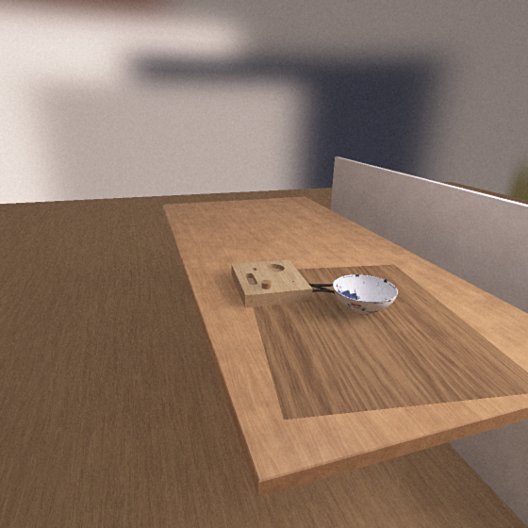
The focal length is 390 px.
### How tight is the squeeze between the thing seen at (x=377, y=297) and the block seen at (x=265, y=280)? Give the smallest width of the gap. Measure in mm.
50 millimeters

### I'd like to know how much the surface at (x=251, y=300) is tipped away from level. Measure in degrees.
90°

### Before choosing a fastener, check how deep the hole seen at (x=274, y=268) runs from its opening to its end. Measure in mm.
13 millimeters

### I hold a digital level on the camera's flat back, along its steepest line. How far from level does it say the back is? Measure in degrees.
68°

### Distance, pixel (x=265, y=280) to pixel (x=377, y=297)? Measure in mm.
263 millimeters

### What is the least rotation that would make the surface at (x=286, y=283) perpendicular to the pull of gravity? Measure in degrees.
0°

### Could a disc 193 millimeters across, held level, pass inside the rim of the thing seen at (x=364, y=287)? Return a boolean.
false

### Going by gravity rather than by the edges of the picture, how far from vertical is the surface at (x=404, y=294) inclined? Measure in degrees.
90°

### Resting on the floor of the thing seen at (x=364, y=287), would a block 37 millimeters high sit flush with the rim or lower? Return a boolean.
true

